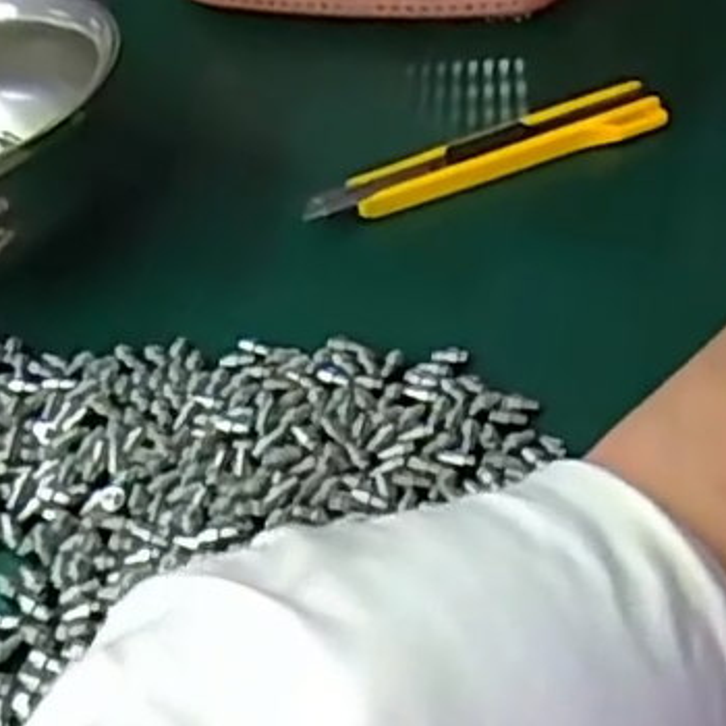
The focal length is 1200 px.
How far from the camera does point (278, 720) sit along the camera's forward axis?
18.9 cm

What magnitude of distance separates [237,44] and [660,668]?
0.373 meters

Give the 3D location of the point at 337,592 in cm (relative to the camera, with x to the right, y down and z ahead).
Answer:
(-0.4, 3.7, 20.4)

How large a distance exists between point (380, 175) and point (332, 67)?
11.1 centimetres

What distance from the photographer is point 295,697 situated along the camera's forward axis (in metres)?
0.190

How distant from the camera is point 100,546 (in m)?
0.307

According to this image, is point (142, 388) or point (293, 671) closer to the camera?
point (293, 671)

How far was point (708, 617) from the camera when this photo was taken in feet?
0.680

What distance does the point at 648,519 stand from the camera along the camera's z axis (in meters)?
0.216

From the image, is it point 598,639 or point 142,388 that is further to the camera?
point 142,388

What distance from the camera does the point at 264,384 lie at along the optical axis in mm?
340

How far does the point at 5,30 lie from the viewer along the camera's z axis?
0.407m

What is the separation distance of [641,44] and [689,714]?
0.314 meters

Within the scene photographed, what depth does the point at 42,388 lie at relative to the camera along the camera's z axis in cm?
35.0

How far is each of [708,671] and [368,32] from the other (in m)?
0.339

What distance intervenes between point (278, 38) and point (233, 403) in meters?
0.221

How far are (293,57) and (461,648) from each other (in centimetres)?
35.2

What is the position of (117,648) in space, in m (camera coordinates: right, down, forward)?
(-0.042, 0.047, 0.213)

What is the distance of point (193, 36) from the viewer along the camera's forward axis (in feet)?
1.694

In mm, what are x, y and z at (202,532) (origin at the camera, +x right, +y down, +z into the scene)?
(-39, 41, 304)
